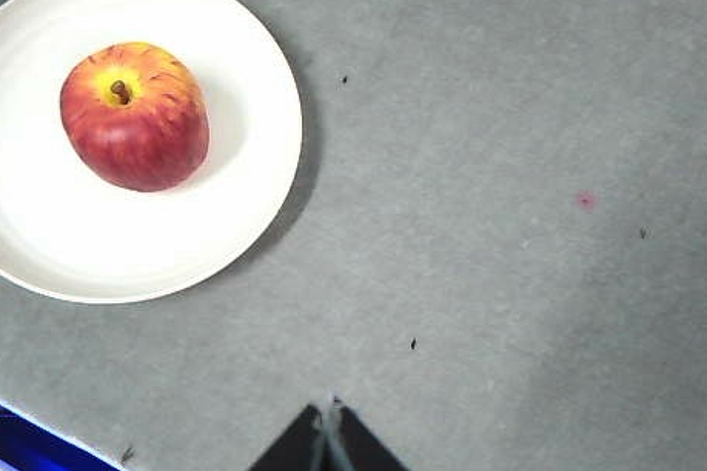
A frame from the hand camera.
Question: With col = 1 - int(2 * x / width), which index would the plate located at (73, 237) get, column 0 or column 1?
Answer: Column 1.

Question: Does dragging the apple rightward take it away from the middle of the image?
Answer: No.

